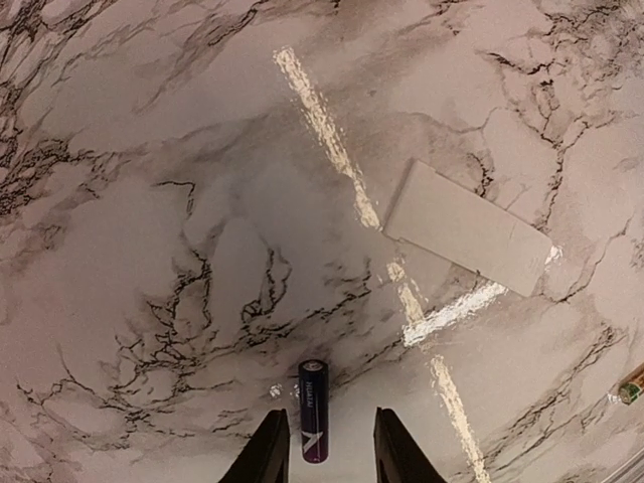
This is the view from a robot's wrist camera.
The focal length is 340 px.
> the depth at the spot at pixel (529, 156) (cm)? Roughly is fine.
Approximately 11 cm.
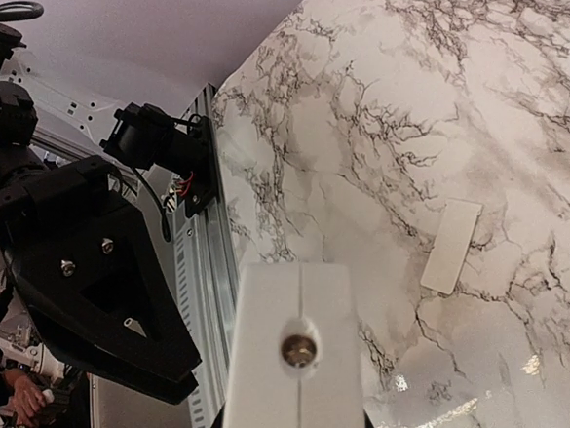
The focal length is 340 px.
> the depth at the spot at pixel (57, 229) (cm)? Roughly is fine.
Approximately 12 cm.
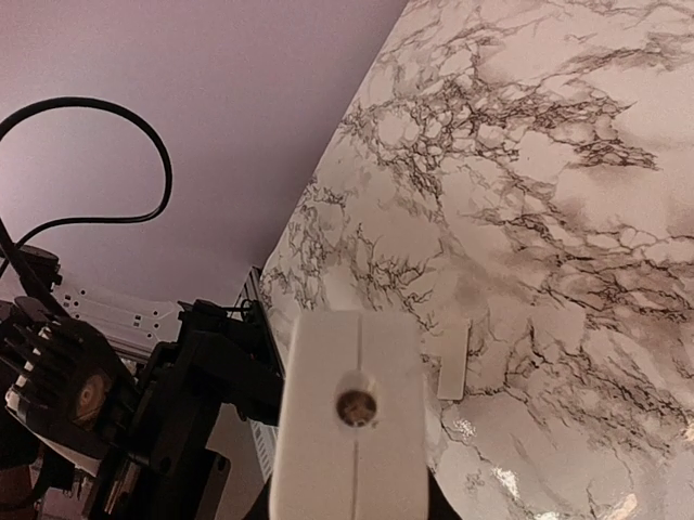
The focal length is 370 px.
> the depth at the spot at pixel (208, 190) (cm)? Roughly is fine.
Approximately 68 cm.
